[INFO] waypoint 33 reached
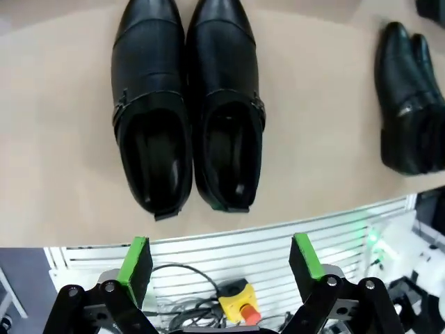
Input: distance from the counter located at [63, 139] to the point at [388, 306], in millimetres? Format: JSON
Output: {"value_mm": 353}
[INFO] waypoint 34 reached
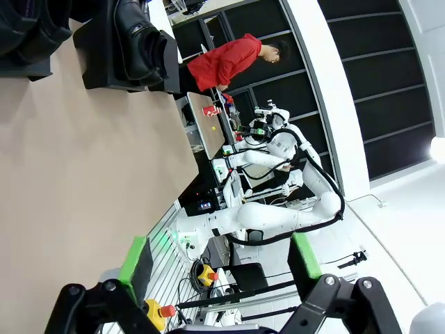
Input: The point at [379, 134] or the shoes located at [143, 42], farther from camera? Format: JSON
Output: {"value": "point at [379, 134]"}
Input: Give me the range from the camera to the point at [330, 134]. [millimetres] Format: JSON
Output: {"value_mm": 4421}
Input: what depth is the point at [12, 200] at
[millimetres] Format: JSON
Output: {"value_mm": 266}
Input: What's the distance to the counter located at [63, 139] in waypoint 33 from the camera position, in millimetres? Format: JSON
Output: {"value_mm": 281}
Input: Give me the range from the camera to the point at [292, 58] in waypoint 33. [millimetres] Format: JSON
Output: {"value_mm": 322}
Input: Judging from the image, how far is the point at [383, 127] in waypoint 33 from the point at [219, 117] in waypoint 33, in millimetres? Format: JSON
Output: {"value_mm": 329}
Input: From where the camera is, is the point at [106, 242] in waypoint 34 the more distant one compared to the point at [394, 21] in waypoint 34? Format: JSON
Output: {"value": false}
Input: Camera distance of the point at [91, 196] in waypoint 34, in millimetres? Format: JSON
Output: {"value_mm": 447}
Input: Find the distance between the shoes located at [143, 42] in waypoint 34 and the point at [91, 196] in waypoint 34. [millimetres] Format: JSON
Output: {"value_mm": 360}
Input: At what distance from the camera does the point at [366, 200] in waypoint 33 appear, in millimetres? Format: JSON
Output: {"value_mm": 416}
